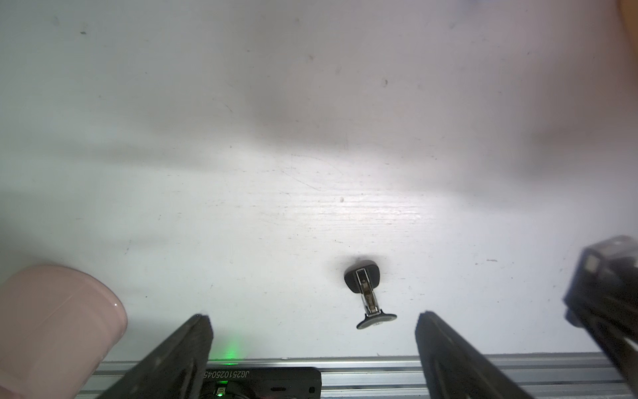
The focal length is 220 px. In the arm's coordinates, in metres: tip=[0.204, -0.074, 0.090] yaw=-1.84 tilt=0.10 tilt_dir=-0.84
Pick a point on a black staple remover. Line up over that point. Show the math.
Black staple remover: at (366, 293)
Spot straight below the gripper: (311, 225)
Error right in the image ~ 0.045 m
Error up in the image ~ -0.059 m
Image right, in the arm's axes = (cos(yaw), sin(yaw)) = (cos(-1.84), sin(-1.84)) = (-0.266, -0.964)
Image up, in the arm's axes = (-sin(yaw), cos(yaw)) = (0.964, -0.266)
Move = error right * image right + error up * image up = 0.045 * (-0.266, -0.964) + (-0.059) * (0.964, -0.266) = (-0.069, -0.028) m
Target = tip + move = (0.204, -0.074) + (-0.069, -0.028) = (0.135, -0.102) m
Distance to move = sqrt((-0.069)**2 + (-0.028)**2) = 0.074 m
Lined up before moving (within 0.02 m)? 0.074 >= 0.02, so no
